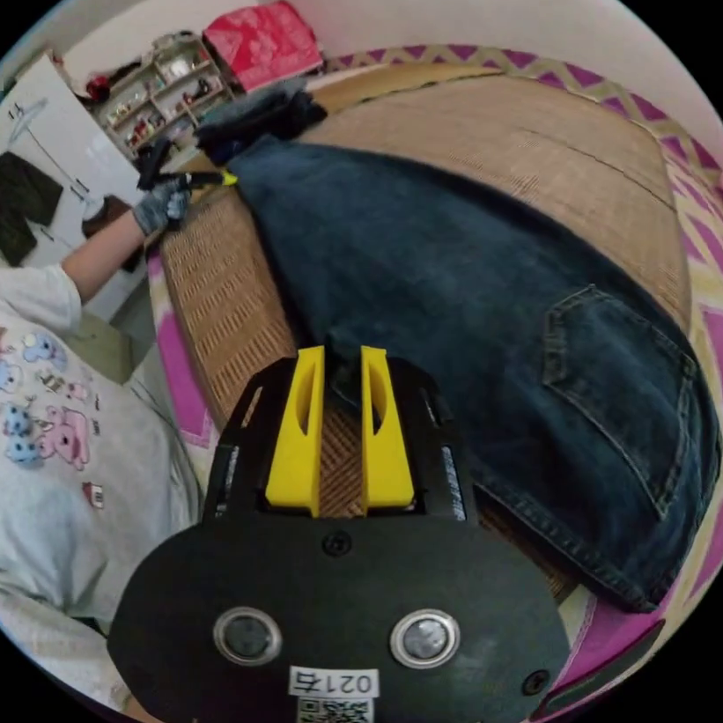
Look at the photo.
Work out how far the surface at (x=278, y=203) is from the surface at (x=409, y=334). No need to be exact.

It comes to 30 cm.

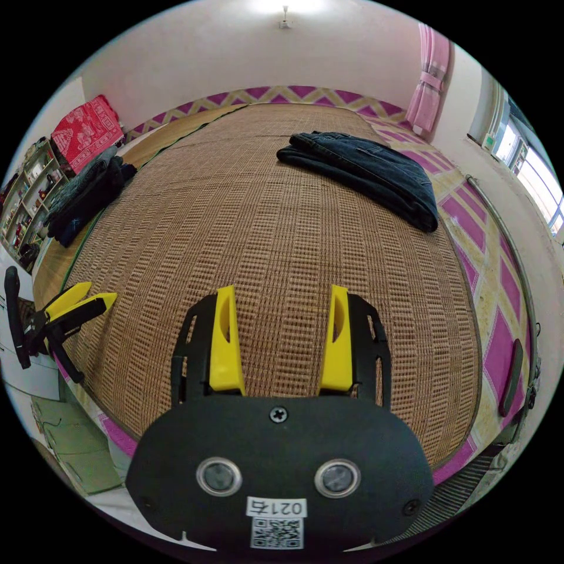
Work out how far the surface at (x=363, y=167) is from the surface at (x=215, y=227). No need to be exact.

It comes to 31 cm.

